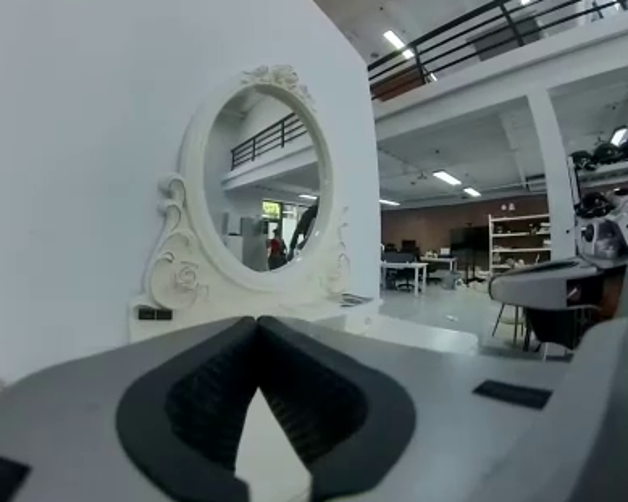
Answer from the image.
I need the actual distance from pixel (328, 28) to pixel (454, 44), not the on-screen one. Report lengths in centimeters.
280.7 centimeters
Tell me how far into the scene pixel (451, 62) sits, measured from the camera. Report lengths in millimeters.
2492 millimeters
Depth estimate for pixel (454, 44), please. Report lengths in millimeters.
2382 millimeters
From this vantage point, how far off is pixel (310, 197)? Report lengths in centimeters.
82.2 centimeters
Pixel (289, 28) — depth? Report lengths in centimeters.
72.3 centimeters
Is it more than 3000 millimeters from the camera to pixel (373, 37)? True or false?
true
